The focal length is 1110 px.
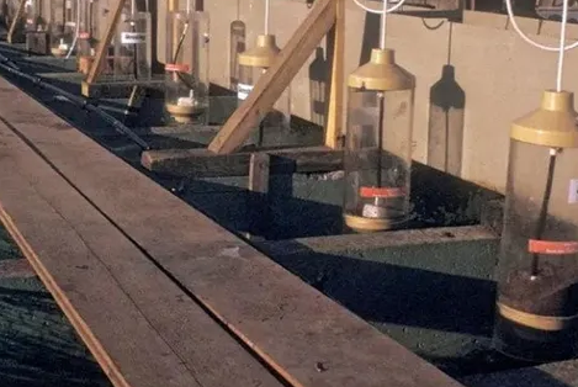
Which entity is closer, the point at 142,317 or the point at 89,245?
the point at 142,317

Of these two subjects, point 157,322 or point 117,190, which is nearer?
point 157,322

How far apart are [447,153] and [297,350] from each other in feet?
8.24

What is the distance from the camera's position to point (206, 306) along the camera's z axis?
3.08m

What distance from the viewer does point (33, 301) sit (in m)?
3.90

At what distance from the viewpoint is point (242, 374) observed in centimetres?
263

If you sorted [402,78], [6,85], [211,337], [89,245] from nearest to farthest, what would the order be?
1. [211,337]
2. [89,245]
3. [402,78]
4. [6,85]

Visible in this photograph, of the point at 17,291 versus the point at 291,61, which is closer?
the point at 17,291

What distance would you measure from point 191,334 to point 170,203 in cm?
135

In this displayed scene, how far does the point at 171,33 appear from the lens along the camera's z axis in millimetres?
7874

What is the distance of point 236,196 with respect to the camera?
5.59m

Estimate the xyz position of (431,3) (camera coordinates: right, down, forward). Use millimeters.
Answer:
(775, -1034, 6007)

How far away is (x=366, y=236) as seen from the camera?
411 centimetres

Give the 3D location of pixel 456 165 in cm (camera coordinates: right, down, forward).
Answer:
(76, -13, 504)

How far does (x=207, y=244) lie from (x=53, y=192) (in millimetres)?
961

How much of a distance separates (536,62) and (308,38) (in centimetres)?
122

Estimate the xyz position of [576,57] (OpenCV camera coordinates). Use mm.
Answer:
(1094, -520, 4251)

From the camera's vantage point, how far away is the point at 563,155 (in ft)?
11.8

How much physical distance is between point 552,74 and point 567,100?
4.12 feet

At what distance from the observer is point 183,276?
3316mm

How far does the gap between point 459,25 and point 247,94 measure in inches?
63.3

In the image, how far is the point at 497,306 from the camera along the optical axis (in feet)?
12.3

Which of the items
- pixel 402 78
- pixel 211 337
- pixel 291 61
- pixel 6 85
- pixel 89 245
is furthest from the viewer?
pixel 6 85
